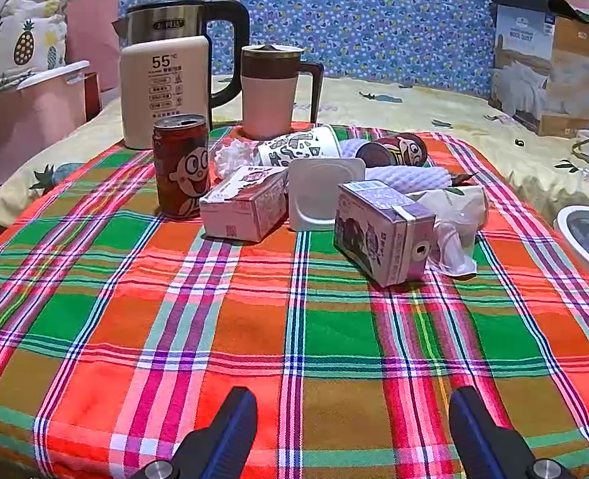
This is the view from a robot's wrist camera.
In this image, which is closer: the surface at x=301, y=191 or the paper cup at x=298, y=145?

surface at x=301, y=191

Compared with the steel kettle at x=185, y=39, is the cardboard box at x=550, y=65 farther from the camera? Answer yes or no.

Yes

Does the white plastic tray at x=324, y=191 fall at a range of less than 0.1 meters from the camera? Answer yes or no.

No

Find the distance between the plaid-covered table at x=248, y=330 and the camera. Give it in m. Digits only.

0.222

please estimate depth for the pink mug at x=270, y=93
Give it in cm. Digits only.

52.4

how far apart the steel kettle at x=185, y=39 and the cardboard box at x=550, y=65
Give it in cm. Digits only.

126.6

